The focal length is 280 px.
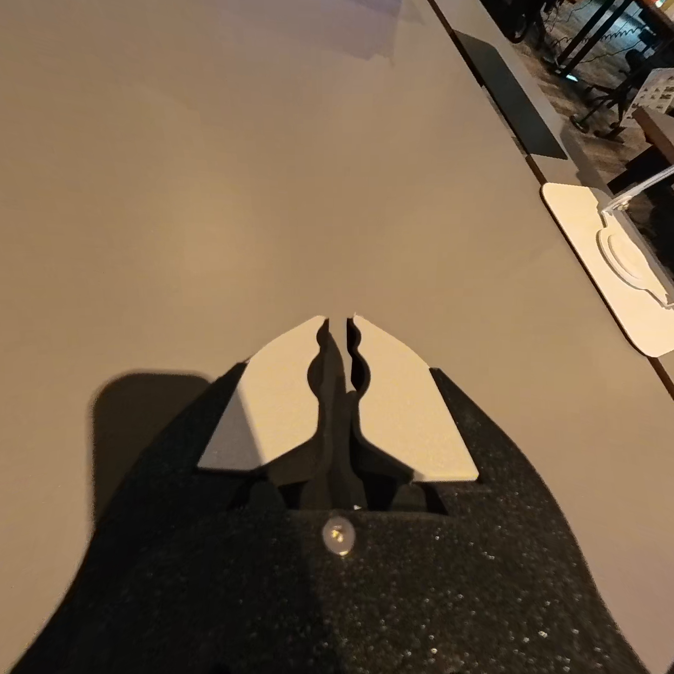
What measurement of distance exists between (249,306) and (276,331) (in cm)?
2.1

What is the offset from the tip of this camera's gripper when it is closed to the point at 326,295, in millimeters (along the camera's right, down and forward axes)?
(-6, -16, 39)

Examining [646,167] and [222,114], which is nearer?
[222,114]

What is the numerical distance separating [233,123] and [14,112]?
119mm

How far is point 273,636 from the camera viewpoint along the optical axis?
3.8cm

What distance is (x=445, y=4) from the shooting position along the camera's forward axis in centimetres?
47.0

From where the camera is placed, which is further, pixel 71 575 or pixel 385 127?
pixel 385 127

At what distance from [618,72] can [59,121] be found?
6.818m

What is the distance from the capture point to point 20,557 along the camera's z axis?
98 millimetres

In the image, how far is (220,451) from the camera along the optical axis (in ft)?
0.216

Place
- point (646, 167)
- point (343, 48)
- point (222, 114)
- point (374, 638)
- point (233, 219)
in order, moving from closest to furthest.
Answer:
point (374, 638)
point (233, 219)
point (222, 114)
point (343, 48)
point (646, 167)

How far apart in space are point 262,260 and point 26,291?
109mm

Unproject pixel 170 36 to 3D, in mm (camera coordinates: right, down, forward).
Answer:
(-129, -232, 218)

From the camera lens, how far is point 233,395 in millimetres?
81

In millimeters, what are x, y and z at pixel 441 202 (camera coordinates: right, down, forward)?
(97, -126, 263)

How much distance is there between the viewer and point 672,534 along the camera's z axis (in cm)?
21.0

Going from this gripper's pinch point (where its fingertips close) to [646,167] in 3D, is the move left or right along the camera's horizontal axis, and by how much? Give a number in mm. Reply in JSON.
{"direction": "right", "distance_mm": 1277}

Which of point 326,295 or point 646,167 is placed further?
point 646,167

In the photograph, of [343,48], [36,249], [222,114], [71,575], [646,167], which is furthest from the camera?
[646,167]

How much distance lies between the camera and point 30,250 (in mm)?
133

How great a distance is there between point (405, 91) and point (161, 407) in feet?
1.278

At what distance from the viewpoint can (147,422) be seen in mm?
125

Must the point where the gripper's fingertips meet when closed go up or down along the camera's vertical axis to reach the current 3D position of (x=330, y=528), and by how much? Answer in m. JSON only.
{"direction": "down", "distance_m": 0.045}

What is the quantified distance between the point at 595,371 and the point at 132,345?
0.346 metres

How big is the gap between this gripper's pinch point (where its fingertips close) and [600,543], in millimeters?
230

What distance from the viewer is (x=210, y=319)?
0.496 feet

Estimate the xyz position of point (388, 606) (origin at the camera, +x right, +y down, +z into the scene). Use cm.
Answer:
(0.7, 3.9, 4.1)
